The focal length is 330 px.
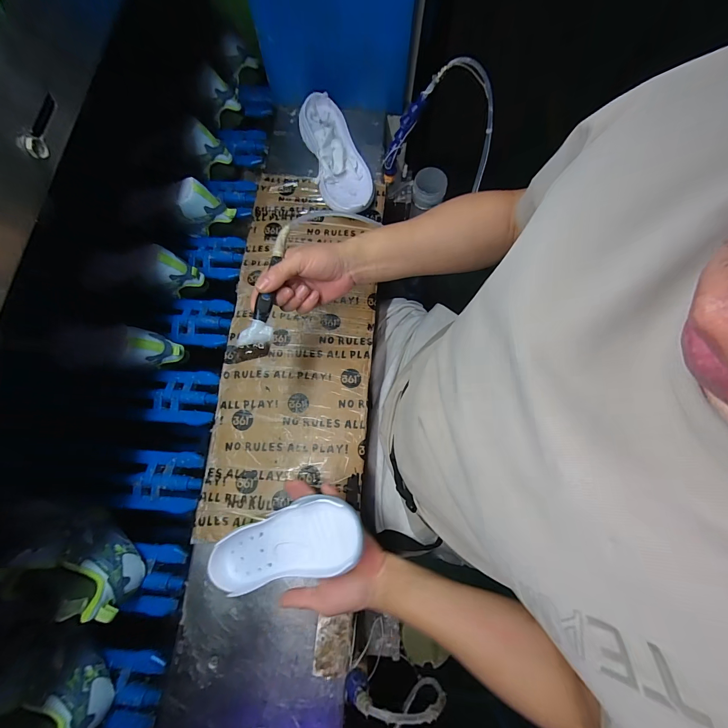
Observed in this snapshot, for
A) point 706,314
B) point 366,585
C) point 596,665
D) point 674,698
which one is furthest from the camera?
point 366,585

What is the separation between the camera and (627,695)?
15.4 centimetres

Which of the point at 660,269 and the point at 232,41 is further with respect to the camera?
the point at 232,41

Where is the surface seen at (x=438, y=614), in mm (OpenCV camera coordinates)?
(85, 285, 375)

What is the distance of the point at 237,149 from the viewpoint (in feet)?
2.384

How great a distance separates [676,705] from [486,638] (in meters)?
0.259

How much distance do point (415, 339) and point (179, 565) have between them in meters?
0.529

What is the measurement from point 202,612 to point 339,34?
1.240 meters

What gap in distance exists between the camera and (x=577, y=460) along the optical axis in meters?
0.166

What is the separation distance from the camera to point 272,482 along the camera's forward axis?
50.3 cm

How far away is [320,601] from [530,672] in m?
0.227

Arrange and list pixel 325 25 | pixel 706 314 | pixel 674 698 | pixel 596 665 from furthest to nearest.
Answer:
pixel 325 25 > pixel 596 665 > pixel 674 698 > pixel 706 314

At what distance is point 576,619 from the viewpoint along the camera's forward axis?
0.568ft

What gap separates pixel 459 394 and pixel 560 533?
4.99 inches

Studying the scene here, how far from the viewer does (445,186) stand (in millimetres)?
721

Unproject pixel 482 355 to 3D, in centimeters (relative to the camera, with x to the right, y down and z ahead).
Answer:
(9.1, -0.6, 25.3)

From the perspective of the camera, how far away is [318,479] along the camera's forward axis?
1.655 feet

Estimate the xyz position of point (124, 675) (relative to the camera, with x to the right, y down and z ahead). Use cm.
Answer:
(-34.2, 44.6, 47.2)

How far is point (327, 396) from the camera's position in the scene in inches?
21.21

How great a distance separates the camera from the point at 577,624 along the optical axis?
0.173 meters

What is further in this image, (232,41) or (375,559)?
(232,41)

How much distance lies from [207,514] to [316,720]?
30.3 cm

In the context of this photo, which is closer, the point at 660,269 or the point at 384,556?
the point at 660,269
